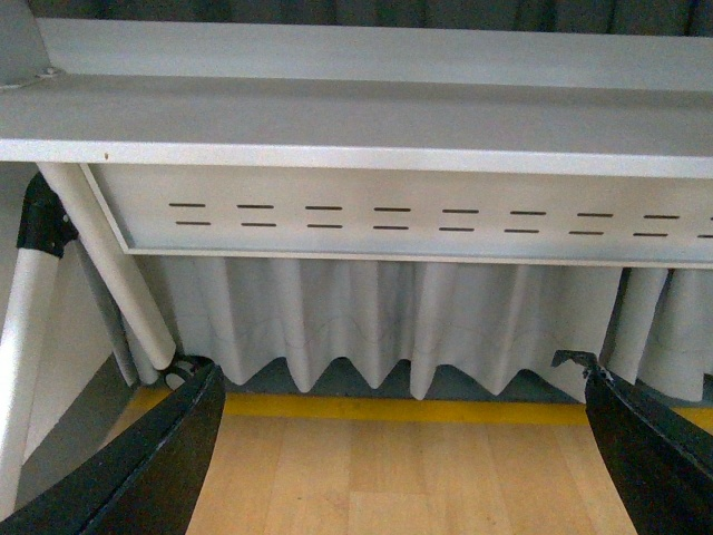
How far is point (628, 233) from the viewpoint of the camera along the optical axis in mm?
612

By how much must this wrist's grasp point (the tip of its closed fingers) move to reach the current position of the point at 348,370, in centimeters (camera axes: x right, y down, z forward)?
(-2.5, 17.0, 77.8)

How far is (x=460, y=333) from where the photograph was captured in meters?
0.818

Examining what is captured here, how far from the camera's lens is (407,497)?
26.99 inches

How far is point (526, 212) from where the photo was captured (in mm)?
590

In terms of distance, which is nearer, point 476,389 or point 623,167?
point 623,167

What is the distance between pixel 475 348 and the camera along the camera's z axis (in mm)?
822

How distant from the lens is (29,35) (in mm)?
516

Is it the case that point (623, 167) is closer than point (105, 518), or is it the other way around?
point (105, 518)

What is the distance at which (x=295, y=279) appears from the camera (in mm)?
697

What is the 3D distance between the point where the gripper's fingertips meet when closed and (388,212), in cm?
50.7

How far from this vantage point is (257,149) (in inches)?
15.83

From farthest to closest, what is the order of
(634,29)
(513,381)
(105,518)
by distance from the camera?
(513,381), (634,29), (105,518)

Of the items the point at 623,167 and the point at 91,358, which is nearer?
the point at 623,167

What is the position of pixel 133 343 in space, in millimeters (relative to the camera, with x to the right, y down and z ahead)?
(-395, 124, 783)

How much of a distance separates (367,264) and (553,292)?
1.069ft

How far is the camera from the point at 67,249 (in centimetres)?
62.3

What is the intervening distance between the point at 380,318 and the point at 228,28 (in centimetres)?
47.2

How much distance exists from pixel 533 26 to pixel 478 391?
2.019ft

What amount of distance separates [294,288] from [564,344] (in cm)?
47.3

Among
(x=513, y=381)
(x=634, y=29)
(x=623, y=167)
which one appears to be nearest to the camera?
(x=623, y=167)

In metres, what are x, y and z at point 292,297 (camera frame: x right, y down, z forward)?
(-0.102, 0.037, 0.711)

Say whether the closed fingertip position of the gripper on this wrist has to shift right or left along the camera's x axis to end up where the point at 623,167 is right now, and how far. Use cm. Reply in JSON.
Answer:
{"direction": "right", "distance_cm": 24.3}

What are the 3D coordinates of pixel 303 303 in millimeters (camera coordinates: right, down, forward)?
(-86, 49, 733)

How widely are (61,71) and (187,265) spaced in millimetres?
313

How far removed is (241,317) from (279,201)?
269mm

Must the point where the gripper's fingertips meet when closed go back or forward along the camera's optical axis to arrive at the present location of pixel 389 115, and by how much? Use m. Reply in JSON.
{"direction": "forward", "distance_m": 0.381}
